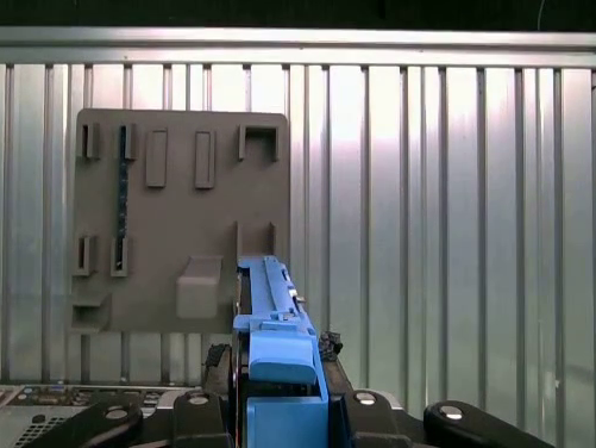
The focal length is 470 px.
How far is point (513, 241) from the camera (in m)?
0.474
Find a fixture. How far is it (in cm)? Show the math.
Pixel: (177, 199)
Edges: (178, 331), (183, 111)
Apparent size = sqrt((183 - 178)**2 + (331 - 111)**2) = 220 px
True size ~ 21.6 cm
Distance = focal length * true size / apparent size = 470 * 21.6 / 220 = 46.1 cm
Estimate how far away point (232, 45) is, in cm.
47.3
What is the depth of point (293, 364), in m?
0.120
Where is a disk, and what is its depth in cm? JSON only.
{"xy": [269, 318], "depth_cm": 15.4}
